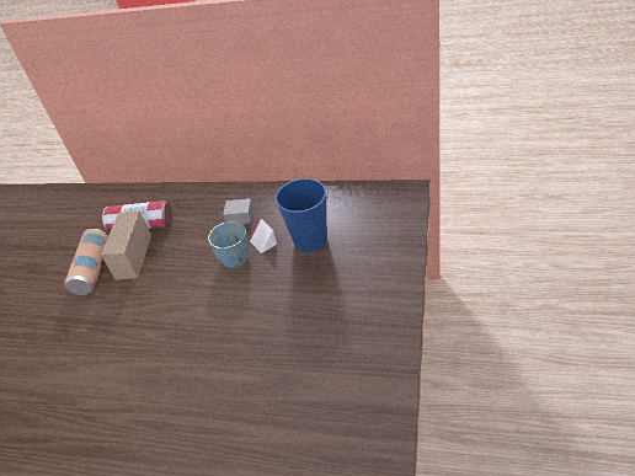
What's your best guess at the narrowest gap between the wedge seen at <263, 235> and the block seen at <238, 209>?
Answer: about 4 centimetres
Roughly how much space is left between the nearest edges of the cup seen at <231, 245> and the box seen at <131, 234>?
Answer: about 15 centimetres
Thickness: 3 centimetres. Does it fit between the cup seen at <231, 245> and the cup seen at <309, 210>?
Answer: yes
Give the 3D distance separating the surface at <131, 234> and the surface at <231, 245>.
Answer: about 19 centimetres
